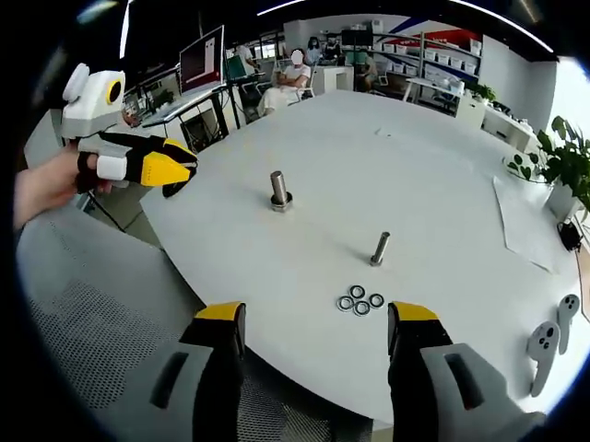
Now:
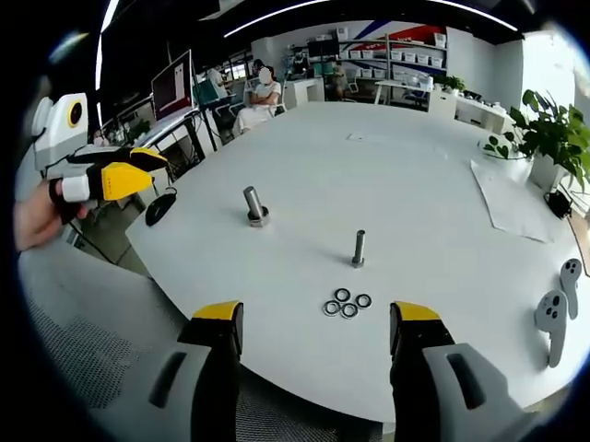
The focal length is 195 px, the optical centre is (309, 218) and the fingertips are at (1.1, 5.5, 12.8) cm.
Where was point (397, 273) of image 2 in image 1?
[412, 277]
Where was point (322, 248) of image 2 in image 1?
[341, 242]
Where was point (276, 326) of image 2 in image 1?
[287, 315]
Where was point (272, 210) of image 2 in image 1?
[296, 197]
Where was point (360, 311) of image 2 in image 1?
[371, 310]
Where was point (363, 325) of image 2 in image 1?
[374, 324]
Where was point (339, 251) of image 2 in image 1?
[358, 248]
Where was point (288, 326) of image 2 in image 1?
[300, 317]
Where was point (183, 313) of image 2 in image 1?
[194, 290]
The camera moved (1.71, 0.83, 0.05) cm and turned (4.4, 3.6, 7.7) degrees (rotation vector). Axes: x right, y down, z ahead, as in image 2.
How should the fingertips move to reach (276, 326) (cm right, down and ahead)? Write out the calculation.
In image 1: (287, 315)
Lens distortion: too large to triangulate
Estimated depth ~ 19.5 cm
Right of the camera ~ -3.8 cm
Down from the camera ~ 12.3 cm
From the fingertips = (right, down, depth) - fingertips = (-3.8, 12.3, 19.5) - (1.1, 5.5, 12.8) = (-4.9, 6.8, 6.7) cm
Between the fingers? no
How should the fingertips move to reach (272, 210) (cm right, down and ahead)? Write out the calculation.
In image 1: (296, 197)
Lens distortion: small
Without the rotation = (296, 197) rotated by (-4.4, -3.6, -7.7) degrees = (282, 215)
Parallax in x = 282 - 272 = 10 px
Pixels from centre = 282 - 309 = -27 px
Depth = (focal length * move right - pixels from centre * move ahead) / parallax = (195 * 1.71 - (-27) * 0.05) / 10 = (333.45 - (-1.35)) / 10 = 334.8 / 10 = 33.5 cm
Right of the camera ~ -6.5 cm
Down from the camera ~ -1.5 cm
From the fingertips = (right, down, depth) - fingertips = (-6.5, -1.5, 33.5) - (1.1, 5.5, 12.8) = (-7.6, -7.0, 20.7) cm
Between the fingers? no
